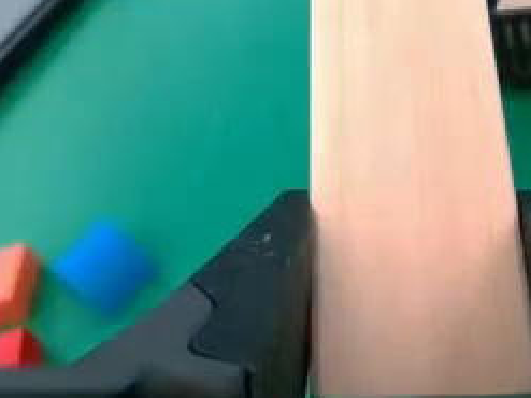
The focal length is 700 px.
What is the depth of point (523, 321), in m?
0.090
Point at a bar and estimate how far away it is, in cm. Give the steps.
Pixel: (407, 89)
Endpoints: (310, 99), (500, 85)
Apparent span = √((500 − 310)² + (99 − 85)²) = 191 px
Real span ≈ 2.9 cm
Depth = focal length × real span ÷ apparent span = 700 × 2.9 ÷ 191 = 10.6 cm
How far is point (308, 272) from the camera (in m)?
0.093
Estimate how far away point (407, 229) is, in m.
0.095
